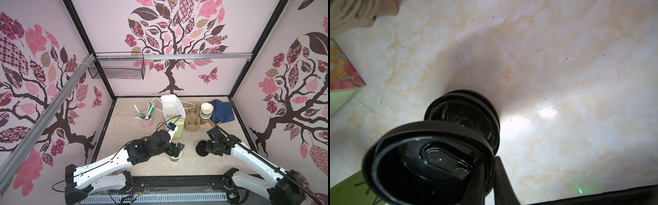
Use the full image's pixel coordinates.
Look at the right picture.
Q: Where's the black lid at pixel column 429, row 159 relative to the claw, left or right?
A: left
